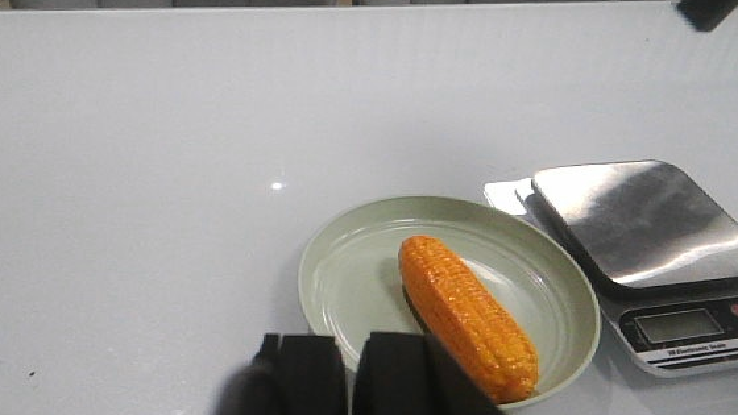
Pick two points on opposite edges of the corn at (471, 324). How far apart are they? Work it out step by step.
Actual size ≈ 12.9 cm
Edge pixels: (402, 244), (531, 392)
Size in pixels = √((531 − 402)² + (392 − 244)²) = 196 px
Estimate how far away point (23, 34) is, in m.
0.73
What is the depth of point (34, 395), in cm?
36.8
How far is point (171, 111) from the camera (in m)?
0.62
